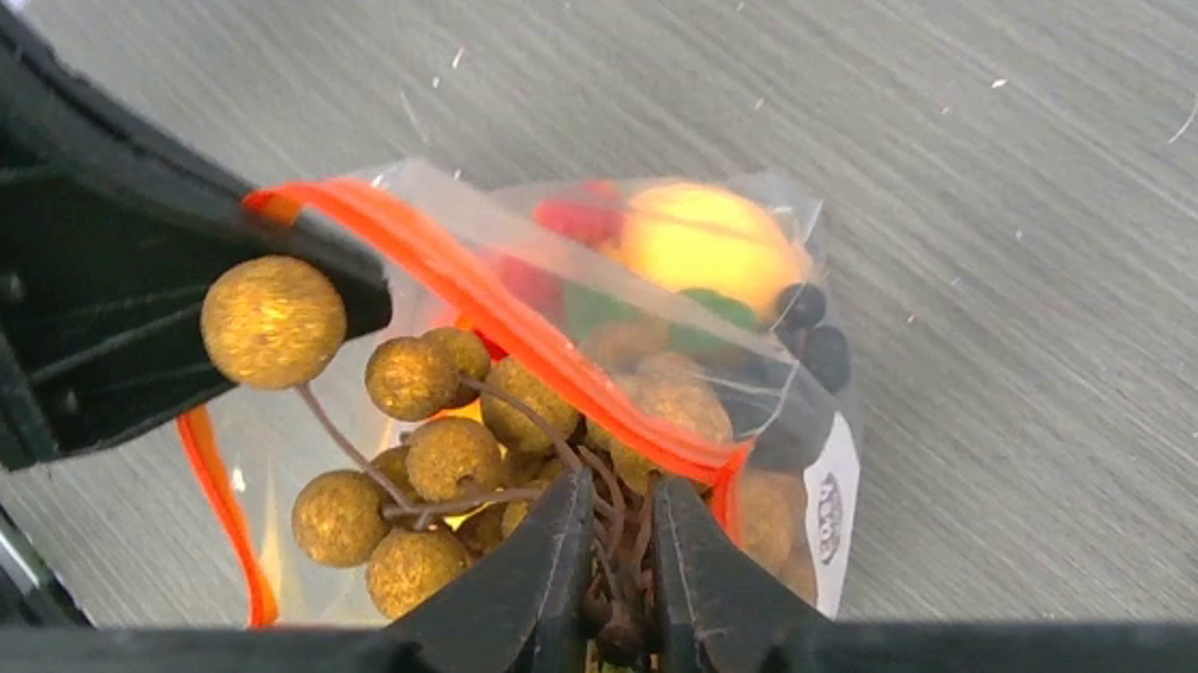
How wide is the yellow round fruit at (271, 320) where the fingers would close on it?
about 2.7 centimeters
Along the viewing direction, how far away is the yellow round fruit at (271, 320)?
about 16.5 centimeters
